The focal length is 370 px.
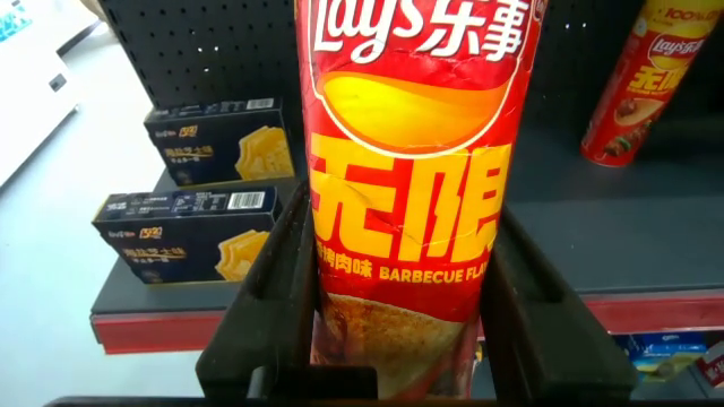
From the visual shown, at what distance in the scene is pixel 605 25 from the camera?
476mm

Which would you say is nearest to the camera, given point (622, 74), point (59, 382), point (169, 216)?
point (169, 216)

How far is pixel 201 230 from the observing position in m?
0.326

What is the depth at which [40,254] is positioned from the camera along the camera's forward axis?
1.550 m

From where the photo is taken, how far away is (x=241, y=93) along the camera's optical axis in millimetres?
518

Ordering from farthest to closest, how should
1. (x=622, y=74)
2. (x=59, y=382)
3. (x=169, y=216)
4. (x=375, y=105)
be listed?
(x=59, y=382) → (x=622, y=74) → (x=169, y=216) → (x=375, y=105)

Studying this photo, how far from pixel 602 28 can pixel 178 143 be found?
54.5 cm

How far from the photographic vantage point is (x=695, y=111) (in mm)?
571

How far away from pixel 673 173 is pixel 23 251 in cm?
213.5

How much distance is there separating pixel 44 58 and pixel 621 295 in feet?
9.153

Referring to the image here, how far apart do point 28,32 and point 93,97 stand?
0.400 metres

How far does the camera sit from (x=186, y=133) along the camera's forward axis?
1.428 ft

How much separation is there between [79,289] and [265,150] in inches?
56.66

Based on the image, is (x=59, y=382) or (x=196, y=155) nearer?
(x=196, y=155)

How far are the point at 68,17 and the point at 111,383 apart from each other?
2.960 m

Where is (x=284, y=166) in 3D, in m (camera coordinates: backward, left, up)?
(-0.490, 0.107, 0.058)

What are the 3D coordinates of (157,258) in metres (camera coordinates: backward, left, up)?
(-0.354, 0.198, -0.044)

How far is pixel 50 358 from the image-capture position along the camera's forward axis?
1.282 meters

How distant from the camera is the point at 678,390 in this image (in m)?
0.702

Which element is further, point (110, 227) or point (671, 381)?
point (671, 381)

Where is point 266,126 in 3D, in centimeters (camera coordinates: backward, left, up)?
(-44.2, 11.8, 10.1)

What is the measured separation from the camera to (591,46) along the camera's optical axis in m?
0.495

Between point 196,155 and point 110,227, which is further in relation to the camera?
point 196,155
